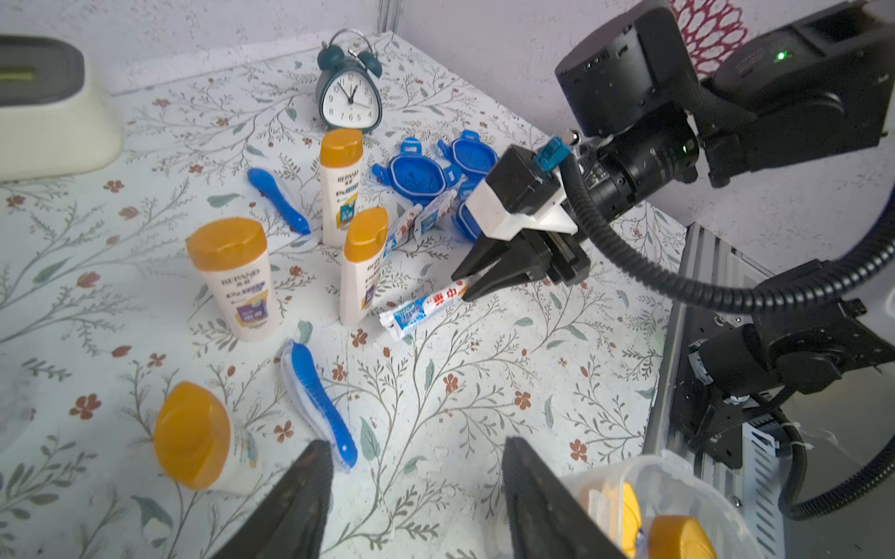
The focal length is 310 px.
The left/right gap between the gripper fingers and the blue toothbrush seen at x=316, y=396 measures 8.5 cm left.
Along where the gripper points, the separation between its tips and the blue toothbrush seen at x=316, y=396 is 11.7 cm.
